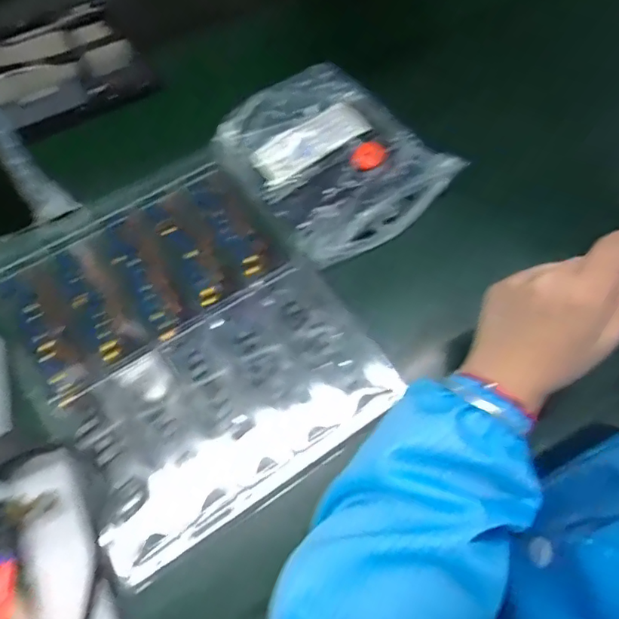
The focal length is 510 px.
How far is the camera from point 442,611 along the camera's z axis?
0.270 m

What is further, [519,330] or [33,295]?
[33,295]

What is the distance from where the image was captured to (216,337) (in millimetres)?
377

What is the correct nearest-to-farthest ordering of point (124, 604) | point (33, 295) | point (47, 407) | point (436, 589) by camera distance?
1. point (436, 589)
2. point (124, 604)
3. point (47, 407)
4. point (33, 295)

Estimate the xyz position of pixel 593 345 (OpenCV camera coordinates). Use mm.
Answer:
(164, 21, 303)

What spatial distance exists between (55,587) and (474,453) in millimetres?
266

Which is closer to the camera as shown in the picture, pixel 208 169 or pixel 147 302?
pixel 147 302

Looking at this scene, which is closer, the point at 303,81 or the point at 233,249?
the point at 233,249

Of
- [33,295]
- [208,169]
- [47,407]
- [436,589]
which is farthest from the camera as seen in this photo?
[208,169]

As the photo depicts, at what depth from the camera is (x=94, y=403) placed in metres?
0.351

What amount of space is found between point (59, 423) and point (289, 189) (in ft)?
0.825

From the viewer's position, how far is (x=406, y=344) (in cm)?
63.5

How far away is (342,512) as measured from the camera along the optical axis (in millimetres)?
294

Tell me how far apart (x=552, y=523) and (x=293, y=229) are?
0.933 ft

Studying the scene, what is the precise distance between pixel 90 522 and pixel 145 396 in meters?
0.089

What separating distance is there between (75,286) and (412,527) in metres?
0.299

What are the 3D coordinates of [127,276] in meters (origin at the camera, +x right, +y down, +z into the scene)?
(-0.145, -0.027, 0.395)

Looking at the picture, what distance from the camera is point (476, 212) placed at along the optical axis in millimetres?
524

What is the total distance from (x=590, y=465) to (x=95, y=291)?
384 mm

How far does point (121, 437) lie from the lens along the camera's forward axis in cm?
35.1

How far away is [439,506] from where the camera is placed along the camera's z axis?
273mm

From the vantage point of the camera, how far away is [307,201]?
1.388 feet

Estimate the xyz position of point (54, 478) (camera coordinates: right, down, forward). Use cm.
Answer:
(-16.8, 11.1, 32.4)
